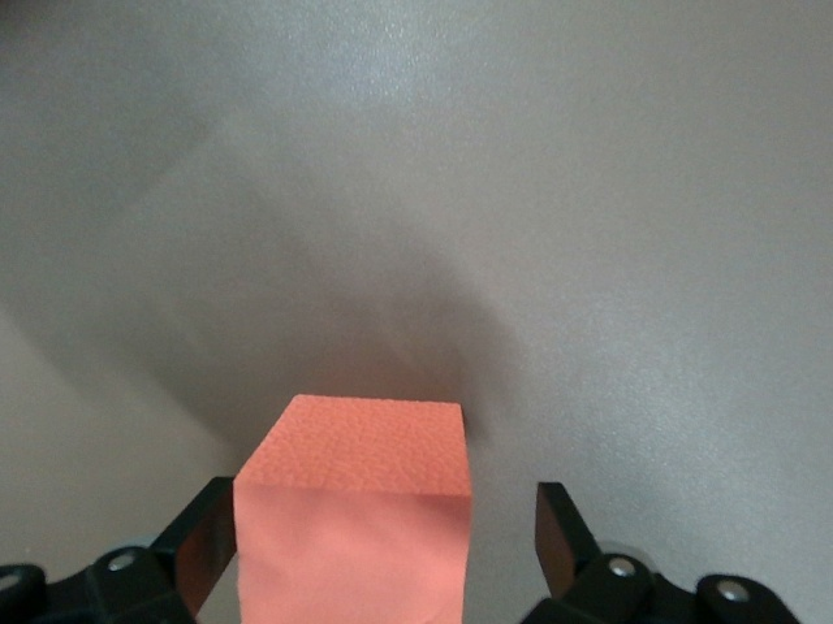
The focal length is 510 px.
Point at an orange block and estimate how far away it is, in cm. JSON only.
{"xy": [354, 490], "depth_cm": 12.6}
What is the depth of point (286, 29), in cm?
15.9
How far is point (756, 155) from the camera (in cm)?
16.2
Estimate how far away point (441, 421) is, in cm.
16.6
